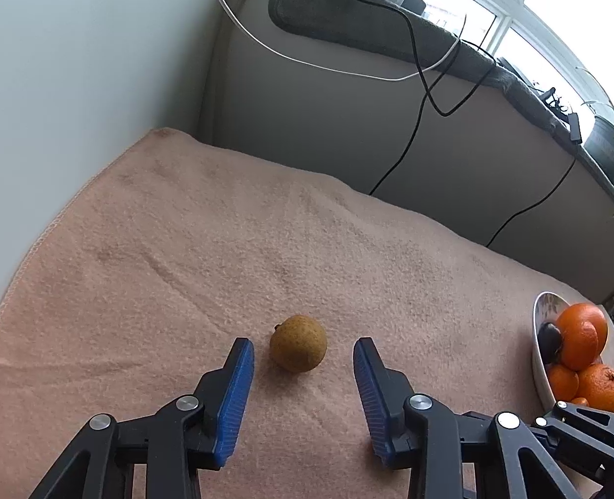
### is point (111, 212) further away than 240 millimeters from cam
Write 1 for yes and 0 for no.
0

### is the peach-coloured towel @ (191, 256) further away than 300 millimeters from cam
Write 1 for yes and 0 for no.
0

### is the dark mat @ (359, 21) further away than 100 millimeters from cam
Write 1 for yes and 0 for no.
1

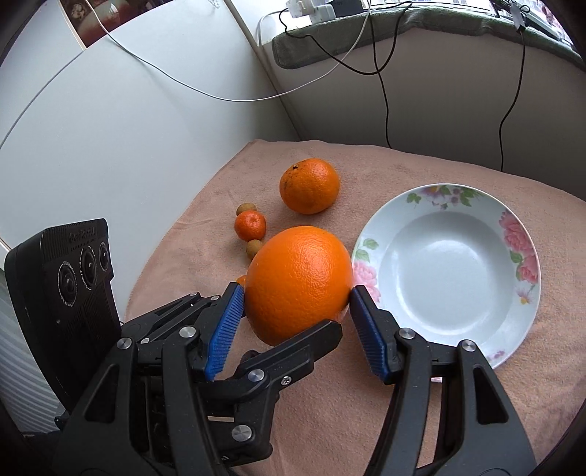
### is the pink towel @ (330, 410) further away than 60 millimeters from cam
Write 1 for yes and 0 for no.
1

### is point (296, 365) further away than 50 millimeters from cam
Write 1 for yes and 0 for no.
1

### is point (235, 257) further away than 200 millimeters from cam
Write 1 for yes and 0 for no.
1

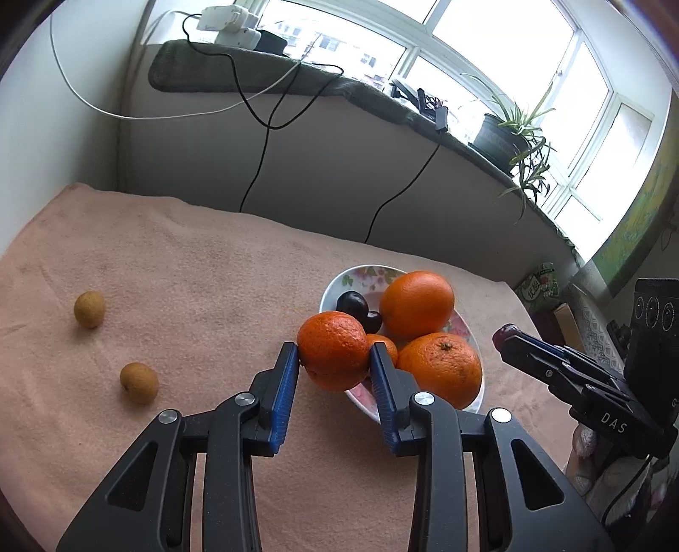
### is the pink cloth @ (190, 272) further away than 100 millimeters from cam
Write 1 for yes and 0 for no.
1

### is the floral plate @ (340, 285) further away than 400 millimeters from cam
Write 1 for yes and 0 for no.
0

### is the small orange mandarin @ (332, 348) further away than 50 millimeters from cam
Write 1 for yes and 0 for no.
1

